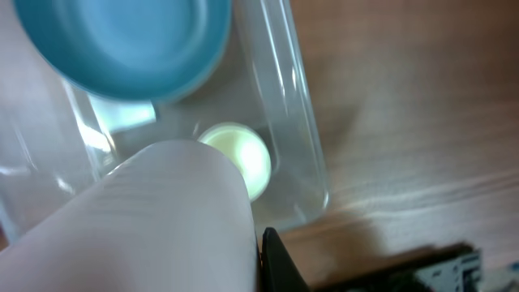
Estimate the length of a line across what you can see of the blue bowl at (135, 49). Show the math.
Physical size ≈ 18.9 cm
Edges: (39, 50), (224, 50)
Apparent size = 224 - 39 = 185 px
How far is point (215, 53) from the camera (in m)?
0.291
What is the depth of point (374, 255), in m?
0.418
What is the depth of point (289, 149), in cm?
37.5
